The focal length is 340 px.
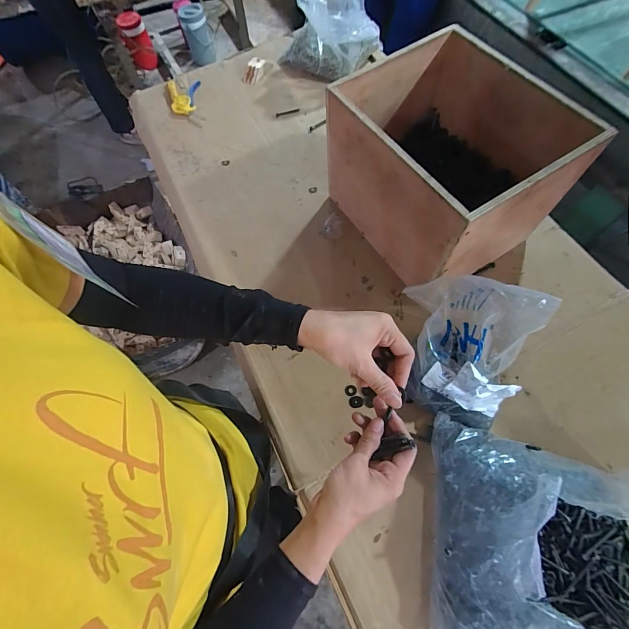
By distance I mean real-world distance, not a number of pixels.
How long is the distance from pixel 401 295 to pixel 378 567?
1.415 ft

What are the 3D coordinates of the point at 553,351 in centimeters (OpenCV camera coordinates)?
(41.5, 6.5, 58.2)

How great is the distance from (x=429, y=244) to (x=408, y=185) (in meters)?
0.09

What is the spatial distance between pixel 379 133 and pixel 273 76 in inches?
23.65

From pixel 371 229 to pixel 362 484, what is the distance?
467 millimetres

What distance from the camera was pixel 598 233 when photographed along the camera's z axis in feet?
3.96

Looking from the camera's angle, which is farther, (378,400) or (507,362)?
(507,362)

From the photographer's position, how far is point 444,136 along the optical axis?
2.198ft

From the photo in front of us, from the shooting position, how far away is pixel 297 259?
2.244 ft

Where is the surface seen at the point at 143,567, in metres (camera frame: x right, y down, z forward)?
(-0.095, 0.140, 0.184)

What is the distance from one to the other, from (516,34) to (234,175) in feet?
3.52

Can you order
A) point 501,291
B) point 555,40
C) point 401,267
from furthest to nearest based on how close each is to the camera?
point 555,40, point 401,267, point 501,291

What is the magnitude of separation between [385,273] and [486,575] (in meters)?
0.47

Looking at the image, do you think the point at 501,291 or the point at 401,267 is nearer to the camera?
the point at 501,291

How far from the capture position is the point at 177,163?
31.95 inches

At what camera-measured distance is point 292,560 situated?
309 mm

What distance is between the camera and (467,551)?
41.5 cm

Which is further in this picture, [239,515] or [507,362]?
[507,362]

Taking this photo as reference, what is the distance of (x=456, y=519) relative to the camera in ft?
1.44

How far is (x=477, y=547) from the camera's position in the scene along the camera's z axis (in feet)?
1.34

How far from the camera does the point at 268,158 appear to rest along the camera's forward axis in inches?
31.37

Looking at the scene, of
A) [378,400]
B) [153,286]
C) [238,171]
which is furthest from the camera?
[238,171]

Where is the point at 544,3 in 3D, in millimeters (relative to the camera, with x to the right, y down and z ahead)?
(744, -1004, 1097)
